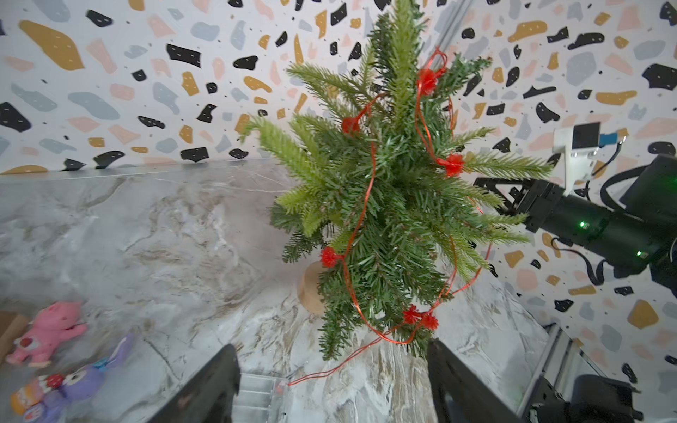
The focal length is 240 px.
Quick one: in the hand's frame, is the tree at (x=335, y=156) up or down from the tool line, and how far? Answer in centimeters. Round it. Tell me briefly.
Go 4 cm up.
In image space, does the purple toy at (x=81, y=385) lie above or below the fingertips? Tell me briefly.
The purple toy at (x=81, y=385) appears below the fingertips in the picture.
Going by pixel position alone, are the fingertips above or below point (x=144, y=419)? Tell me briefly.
The fingertips appear above point (x=144, y=419) in the picture.
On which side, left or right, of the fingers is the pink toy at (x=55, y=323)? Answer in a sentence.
For alignment with the pink toy at (x=55, y=323), the direction of travel is left.
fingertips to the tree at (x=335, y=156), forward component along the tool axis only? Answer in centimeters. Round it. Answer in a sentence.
Counting only the direction the gripper points, the tree at (x=335, y=156) is ahead of the jaw tips by 16 cm.
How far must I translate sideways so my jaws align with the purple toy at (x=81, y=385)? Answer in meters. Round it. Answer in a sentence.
The left/right gap between the gripper fingers and the purple toy at (x=81, y=385) measures 0.26 m left.
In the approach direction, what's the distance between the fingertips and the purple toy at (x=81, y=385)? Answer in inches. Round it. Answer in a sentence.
The along-axis distance from the fingertips to the purple toy at (x=81, y=385) works out to 3 in.
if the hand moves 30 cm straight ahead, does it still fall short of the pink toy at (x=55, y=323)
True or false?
false
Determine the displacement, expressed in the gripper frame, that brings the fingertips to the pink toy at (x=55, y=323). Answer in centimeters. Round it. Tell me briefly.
It's 32 cm left, 13 cm down and 13 cm forward.
